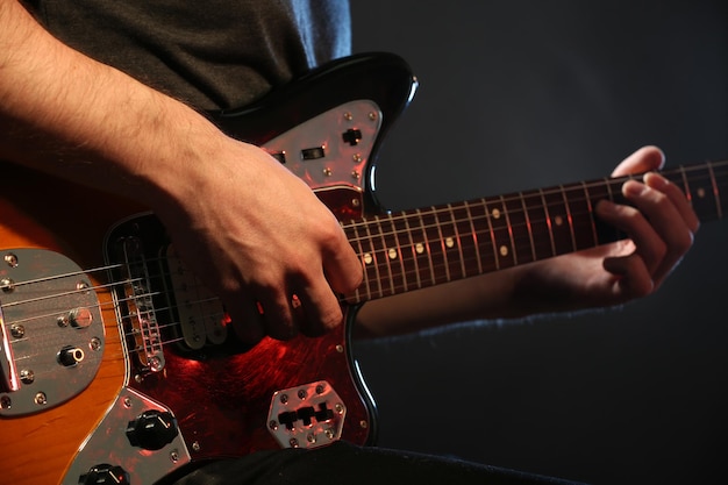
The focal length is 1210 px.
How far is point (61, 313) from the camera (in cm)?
72.0
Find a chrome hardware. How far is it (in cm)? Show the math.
Pixel: (306, 415)
Endpoints: (268, 423), (345, 408)
Size in the image = √((345 - 268)² + (423 - 408)²) = 78 px
Actual size ≈ 5.3 cm
Distance from the camera = focal length · actual size / size in the image = 1210 · 5.3 / 78 = 82.2 cm
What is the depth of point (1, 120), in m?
0.699
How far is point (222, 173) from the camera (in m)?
0.736
